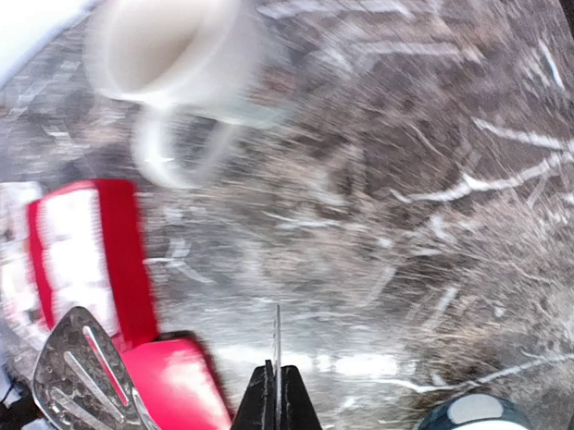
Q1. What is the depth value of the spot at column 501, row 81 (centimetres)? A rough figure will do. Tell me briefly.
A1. Looks like 19 cm.

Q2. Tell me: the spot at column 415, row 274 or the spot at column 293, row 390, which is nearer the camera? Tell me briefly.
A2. It looks like the spot at column 293, row 390 is nearer.

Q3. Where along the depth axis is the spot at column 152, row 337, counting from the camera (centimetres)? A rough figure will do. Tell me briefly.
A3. Somewhere near 30 cm.

